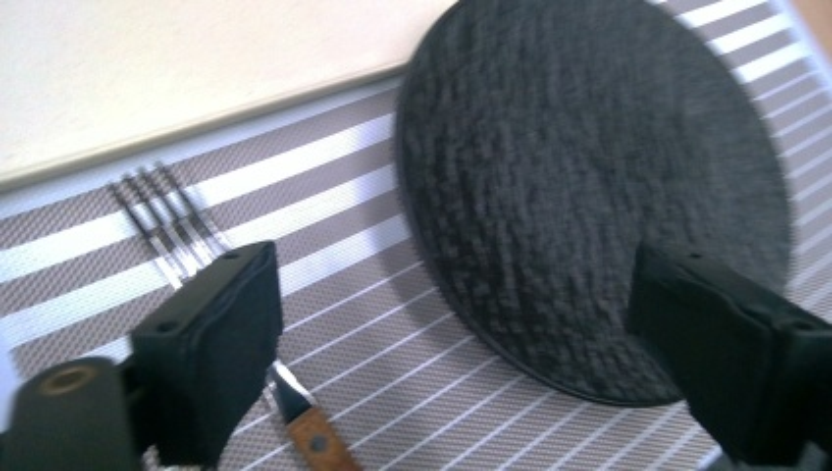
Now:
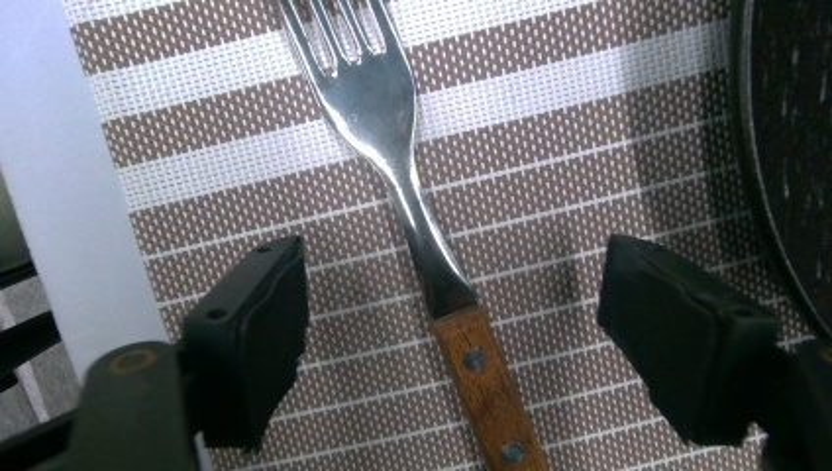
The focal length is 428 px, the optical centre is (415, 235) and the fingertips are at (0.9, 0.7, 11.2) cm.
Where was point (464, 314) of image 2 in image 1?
[306, 413]
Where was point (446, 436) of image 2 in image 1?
out of view
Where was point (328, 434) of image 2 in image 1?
out of view
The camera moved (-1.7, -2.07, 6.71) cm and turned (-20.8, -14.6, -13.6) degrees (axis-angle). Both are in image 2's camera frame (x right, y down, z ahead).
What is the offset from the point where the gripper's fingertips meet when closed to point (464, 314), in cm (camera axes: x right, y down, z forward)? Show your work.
Match in image 1: (306, 413)
Lens distortion: small
With the camera's turn undone = (306, 413) rotated by (20.8, 14.6, 13.6) degrees = (404, 231)
Disparity in y = 231 - 314 = -83 px
Pixels from centre = 231 - 235 = -4 px
Depth = (focal length × move down - pixels from centre × move ahead) / disparity = (428 × (-2.07) - (-4) × 6.71) / (-83) = (-885.96 - (-26.84)) / (-83) = -859.12 / (-83) = 10.4 cm
Right of the camera = (x - centre x) × depth / focal length = (464 - 415) × 10.4 / 428 = 1.2 cm
Down from the camera = (y - centre y) × depth / focal length = (314 - 235) × 10.4 / 428 = 1.9 cm
Offset = (right, down, depth) - fingertips = (1.2, 1.9, 10.4) - (0.9, 0.7, 11.2) = (0.3, 1.2, -0.8) cm
Between the fingers? yes
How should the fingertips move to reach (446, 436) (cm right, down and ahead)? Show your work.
Match in image 1: out of view, so can't triangulate
Estimated depth ≈ 11.9 cm
Right of the camera = (x - centre x) × depth / focal length = (446 - 415) × 11.9 / 428 = 0.9 cm
Down from the camera = (y - centre y) × depth / focal length = (436 - 235) × 11.9 / 428 = 5.6 cm
Offset = (right, down, depth) - fingertips = (0.9, 5.6, 11.9) - (0.9, 0.7, 11.2) = (0.0, 4.9, 0.7) cm
Between the fingers? no
